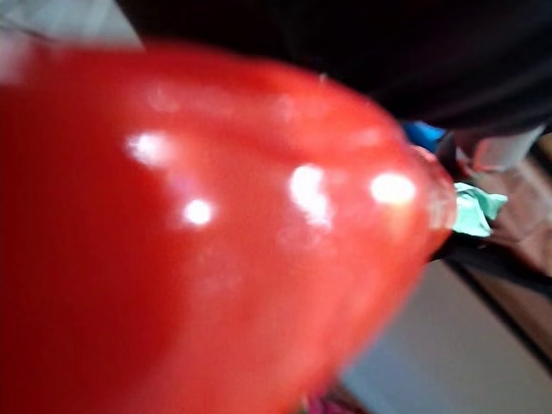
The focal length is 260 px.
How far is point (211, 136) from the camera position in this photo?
0.205 ft

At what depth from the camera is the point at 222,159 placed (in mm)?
62

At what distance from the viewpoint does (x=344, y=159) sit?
7.4 cm

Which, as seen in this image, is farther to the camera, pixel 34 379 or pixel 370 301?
pixel 370 301

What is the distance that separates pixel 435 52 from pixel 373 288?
0.064 m

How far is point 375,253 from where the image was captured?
77 mm

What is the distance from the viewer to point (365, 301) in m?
0.079

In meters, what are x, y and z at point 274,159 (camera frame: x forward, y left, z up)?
(0.068, 0.002, 0.014)

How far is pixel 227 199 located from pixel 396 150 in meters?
0.054

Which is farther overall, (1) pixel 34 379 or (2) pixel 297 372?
(2) pixel 297 372

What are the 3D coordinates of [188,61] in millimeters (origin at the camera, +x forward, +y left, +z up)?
(66, 24, 39)

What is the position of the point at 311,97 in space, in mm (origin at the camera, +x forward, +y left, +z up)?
(75, -8, 34)

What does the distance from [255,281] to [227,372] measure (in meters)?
0.020

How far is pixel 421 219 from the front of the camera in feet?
0.273

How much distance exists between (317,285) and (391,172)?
1.56 inches

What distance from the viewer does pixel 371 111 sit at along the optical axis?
0.264 feet

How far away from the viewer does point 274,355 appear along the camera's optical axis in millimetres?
64

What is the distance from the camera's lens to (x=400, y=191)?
7.7 cm

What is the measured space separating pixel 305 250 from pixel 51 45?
7.9 cm

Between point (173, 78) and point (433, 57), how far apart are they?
0.062 m
